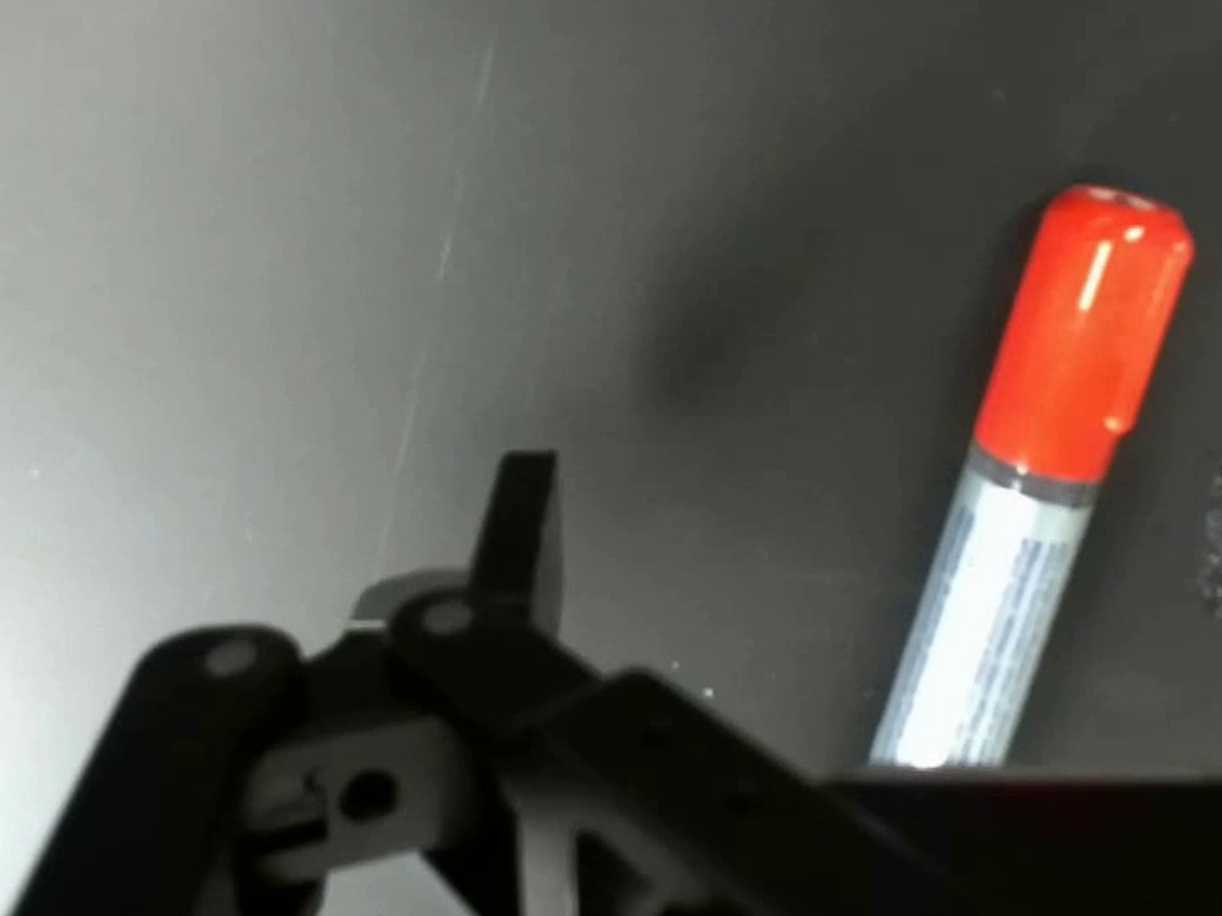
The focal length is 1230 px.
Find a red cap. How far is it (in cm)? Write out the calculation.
Pixel: (1115, 242)
Opposite edges: (1035, 473), (1131, 195)
Apparent span = sqrt((1131 - 1035)**2 + (473 - 195)**2) = 294 px
True span ~ 3.8 cm
Distance from the camera = focal length * true span / apparent span = 1230 * 3.8 / 294 = 15.9 cm
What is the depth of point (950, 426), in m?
0.18
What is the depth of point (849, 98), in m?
0.16
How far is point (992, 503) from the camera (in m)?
0.17
